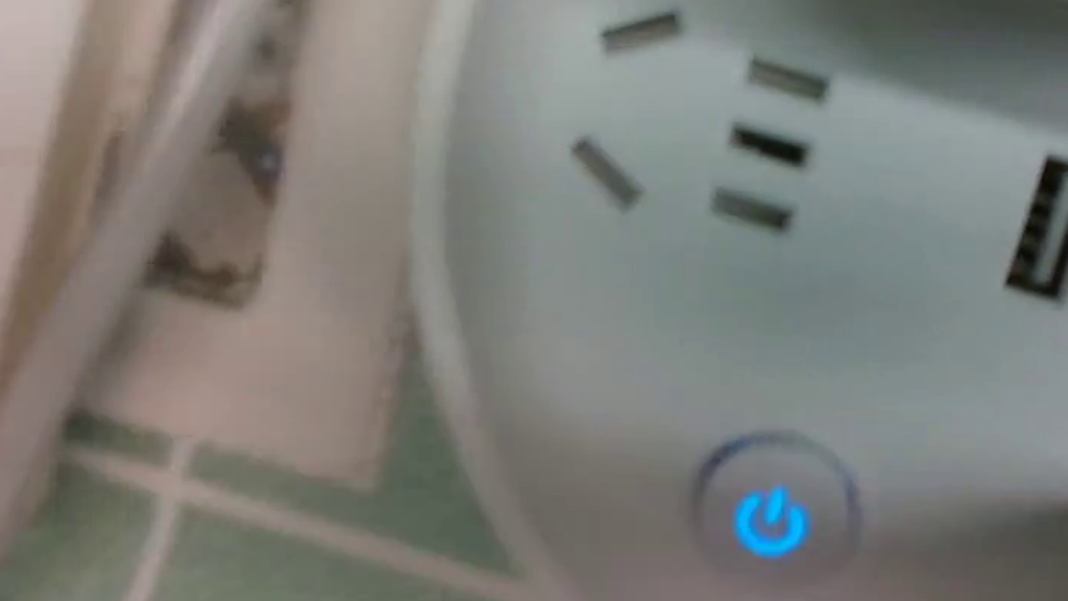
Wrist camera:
Grasp planning: width of the button @ (x=779, y=519) (cm)?
My estimate is 1.6 centimeters.
camera to the button @ (x=779, y=519) distance pls
Report lengths in cm.
Roughly 13.3 centimeters.
